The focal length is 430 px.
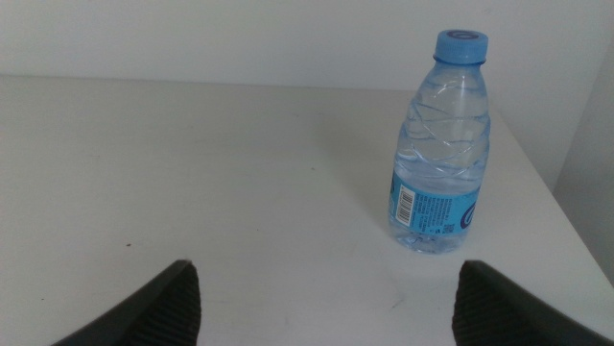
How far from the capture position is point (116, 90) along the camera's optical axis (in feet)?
1.99

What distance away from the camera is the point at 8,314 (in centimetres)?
29.0

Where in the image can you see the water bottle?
[440,144]

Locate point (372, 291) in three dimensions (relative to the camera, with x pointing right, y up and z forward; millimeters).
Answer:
(47, -85, 311)

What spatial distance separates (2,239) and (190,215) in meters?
0.15

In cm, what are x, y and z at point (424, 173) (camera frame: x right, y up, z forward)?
(8.3, -0.1, 30.7)

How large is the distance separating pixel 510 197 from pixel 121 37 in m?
0.54

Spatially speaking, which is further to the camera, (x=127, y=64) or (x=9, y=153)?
(x=127, y=64)

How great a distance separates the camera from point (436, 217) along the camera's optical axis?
1.041ft

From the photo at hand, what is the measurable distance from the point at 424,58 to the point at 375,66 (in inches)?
2.64

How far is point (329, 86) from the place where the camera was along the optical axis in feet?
2.08

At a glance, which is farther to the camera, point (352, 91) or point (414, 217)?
point (352, 91)

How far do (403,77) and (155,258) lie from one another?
42.9cm

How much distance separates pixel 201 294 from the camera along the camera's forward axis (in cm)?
30.7

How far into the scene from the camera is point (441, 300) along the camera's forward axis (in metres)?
0.30

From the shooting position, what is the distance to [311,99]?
59.7cm

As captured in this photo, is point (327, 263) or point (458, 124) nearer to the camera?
point (458, 124)

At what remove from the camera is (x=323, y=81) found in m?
0.63
